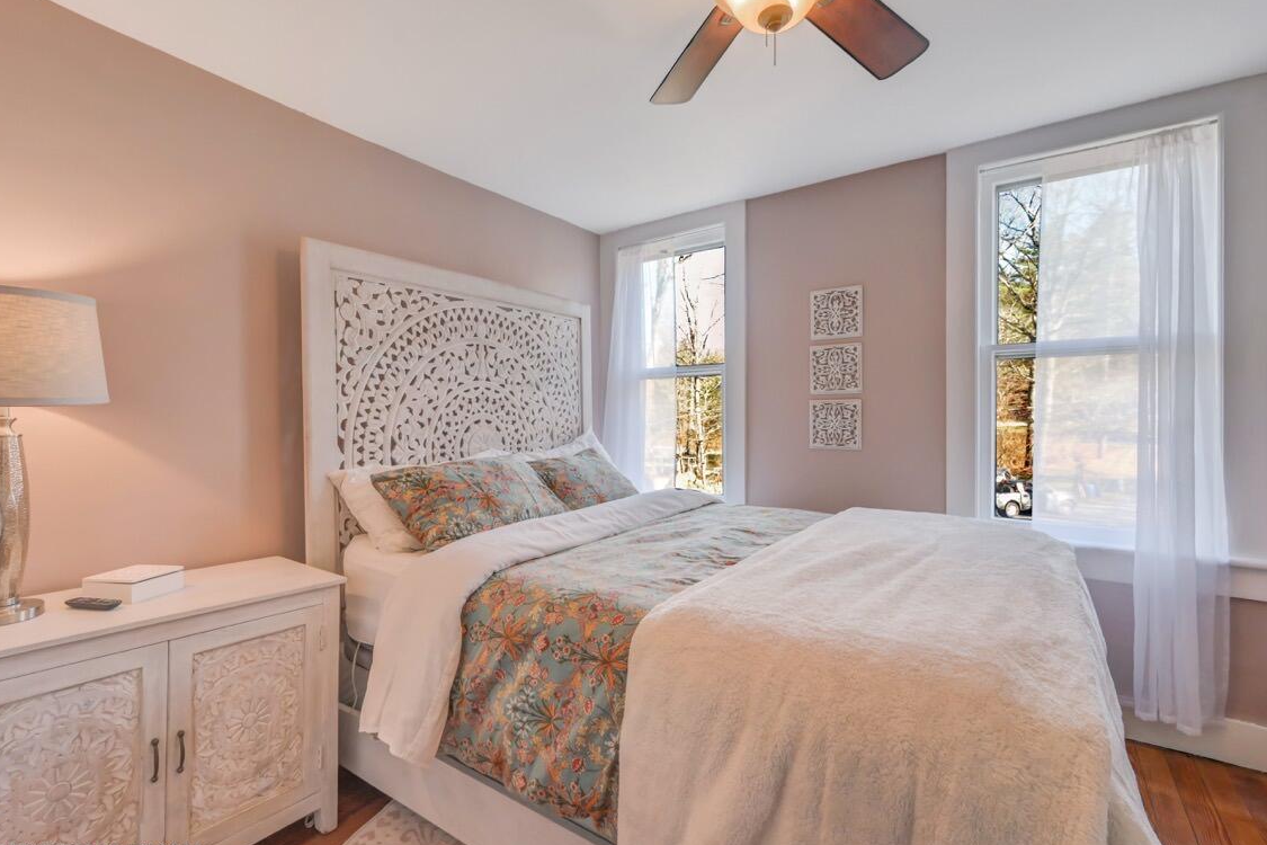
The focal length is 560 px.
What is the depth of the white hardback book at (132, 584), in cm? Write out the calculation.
Endpoints: (80, 593), (185, 572)
Physical size ~ 28.0 cm
Apparent size = sqrt((185 - 80)**2 + (593 - 572)**2) = 107 px
Distance from the camera = focal length * physical size / apparent size = 560 * 28.0 / 107 = 146.5 cm
